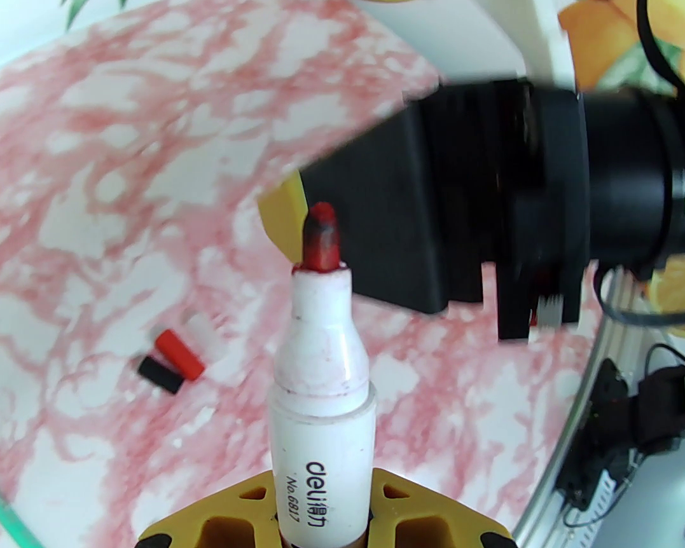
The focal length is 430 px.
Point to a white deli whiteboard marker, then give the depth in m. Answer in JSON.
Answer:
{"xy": [318, 362], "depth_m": 0.053}

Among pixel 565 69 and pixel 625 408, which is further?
pixel 625 408

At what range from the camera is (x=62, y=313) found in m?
0.25

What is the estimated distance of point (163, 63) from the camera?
0.38 meters

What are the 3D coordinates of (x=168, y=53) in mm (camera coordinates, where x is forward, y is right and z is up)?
(388, -184, 239)

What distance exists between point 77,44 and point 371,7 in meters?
0.46

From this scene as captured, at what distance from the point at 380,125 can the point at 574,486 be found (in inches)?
17.38

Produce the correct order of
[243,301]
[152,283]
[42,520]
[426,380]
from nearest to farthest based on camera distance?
[42,520] → [152,283] → [243,301] → [426,380]

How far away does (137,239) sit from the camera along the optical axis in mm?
301

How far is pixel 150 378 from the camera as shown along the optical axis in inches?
10.09

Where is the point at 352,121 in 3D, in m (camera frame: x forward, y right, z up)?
(0.445, 0.011, 0.164)

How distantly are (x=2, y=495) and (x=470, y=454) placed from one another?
37.6 cm

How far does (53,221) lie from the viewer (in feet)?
0.90

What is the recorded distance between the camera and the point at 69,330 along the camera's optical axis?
253 millimetres

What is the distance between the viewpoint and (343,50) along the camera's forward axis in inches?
19.72

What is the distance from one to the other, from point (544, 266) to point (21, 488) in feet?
1.03

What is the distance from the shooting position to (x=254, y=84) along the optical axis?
1.355 ft

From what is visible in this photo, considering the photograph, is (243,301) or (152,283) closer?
(152,283)
